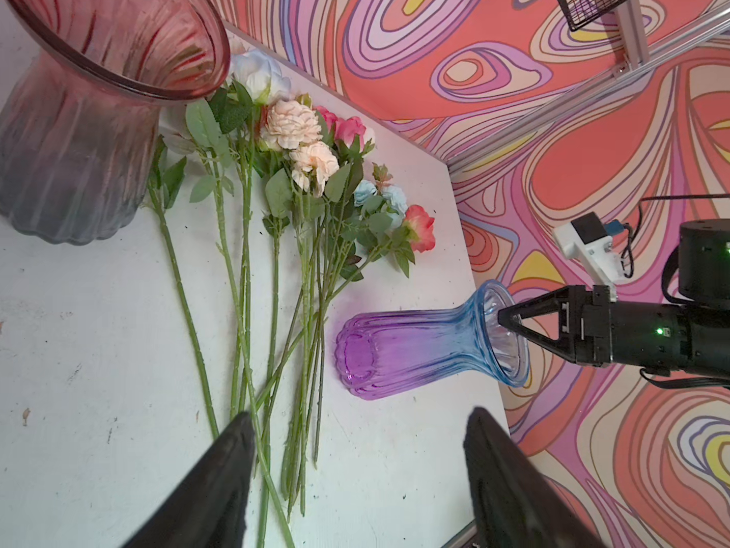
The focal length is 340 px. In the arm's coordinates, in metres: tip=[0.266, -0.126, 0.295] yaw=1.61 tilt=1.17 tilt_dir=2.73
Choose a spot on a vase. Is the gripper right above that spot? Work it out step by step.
Vase: pixel (122, 20)
Where the gripper would land: (96, 441)
Offset right in the image ≈ -0.088 m (measured in the arm's xy plane; from this camera angle, the point appears right of the landing spot)
Offset up in the image ≈ 0.188 m
Image right, in the arm's axes = (cos(yaw), sin(yaw)) = (cos(1.61), sin(1.61)) = (-0.039, 0.999)
Image up, in the arm's axes = (-sin(yaw), cos(yaw)) = (-0.999, -0.039)
Move = offset right × image right + offset up × image up = -0.088 × (-0.039, 0.999) + 0.188 × (-0.999, -0.039) = (-0.184, -0.095) m
New position = tip + move = (0.266, -0.126) + (-0.184, -0.095) = (0.082, -0.221) m
Length of the move = √((-0.184)² + (-0.095)²) = 0.207 m
Lined up (within 0.02 m)? 0.207 ≥ 0.02, so no
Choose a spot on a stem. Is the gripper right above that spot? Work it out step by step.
Stem: pixel (156, 202)
Where the gripper would land: (96, 441)
Offset right in the image ≈ -0.012 m (measured in the arm's xy plane; from this camera angle, the point appears right of the landing spot)
Offset up in the image ≈ 0.199 m
Image right, in the arm's axes = (cos(yaw), sin(yaw)) = (cos(1.61), sin(1.61)) = (-0.039, 0.999)
Image up, in the arm's axes = (-sin(yaw), cos(yaw)) = (-0.999, -0.039)
Move = offset right × image right + offset up × image up = -0.012 × (-0.039, 0.999) + 0.199 × (-0.999, -0.039) = (-0.198, -0.020) m
New position = tip + move = (0.266, -0.126) + (-0.198, -0.020) = (0.068, -0.146) m
Length of the move = √((-0.198)² + (-0.020)²) = 0.199 m
Lined up (within 0.02 m)? 0.199 ≥ 0.02, so no
